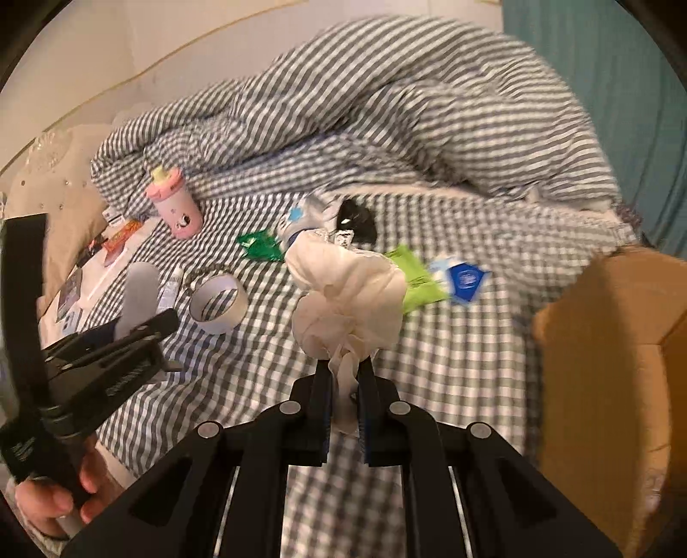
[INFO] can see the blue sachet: Yes.
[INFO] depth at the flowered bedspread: No flowered bedspread in view.
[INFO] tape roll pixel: [219, 303]
